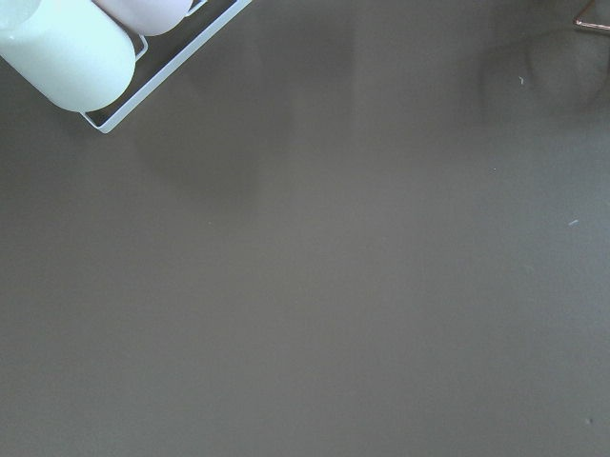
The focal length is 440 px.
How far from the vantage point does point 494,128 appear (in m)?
0.401

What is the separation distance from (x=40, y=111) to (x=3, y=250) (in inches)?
5.20

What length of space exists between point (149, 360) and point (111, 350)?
0.035m

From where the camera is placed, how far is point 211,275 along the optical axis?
1.284ft

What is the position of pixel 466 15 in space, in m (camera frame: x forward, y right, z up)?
(0.413, 0.150, 0.201)

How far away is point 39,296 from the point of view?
1.286 feet

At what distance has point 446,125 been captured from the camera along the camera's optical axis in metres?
0.402

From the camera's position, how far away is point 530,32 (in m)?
0.410

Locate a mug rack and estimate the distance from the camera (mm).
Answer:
(166,71), 408 mm

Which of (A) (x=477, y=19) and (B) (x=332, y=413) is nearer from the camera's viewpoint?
(B) (x=332, y=413)

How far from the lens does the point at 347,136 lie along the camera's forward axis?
0.403 m

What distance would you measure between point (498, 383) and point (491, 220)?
0.458 feet

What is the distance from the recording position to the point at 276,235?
39.4cm

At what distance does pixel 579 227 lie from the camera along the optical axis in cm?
38.9

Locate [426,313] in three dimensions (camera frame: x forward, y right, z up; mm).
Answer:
(384, 105, -72)

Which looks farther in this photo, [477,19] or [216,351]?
[477,19]

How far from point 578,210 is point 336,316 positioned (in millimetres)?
233
